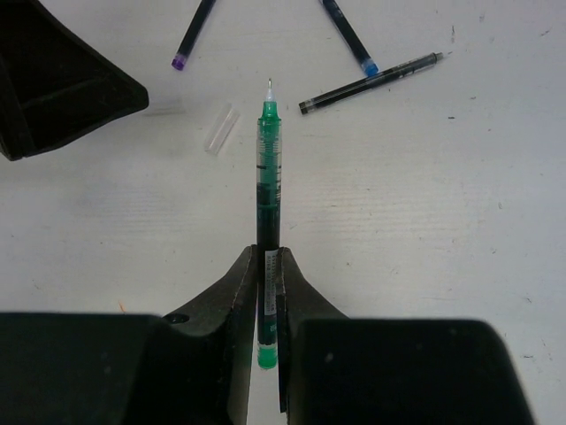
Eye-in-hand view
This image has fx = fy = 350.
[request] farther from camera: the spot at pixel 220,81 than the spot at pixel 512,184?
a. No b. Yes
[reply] b. Yes
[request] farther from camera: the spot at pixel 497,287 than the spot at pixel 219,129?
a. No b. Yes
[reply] a. No
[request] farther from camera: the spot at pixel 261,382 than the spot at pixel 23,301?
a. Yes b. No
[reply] b. No
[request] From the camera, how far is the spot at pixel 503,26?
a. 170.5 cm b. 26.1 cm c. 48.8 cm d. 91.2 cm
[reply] b. 26.1 cm
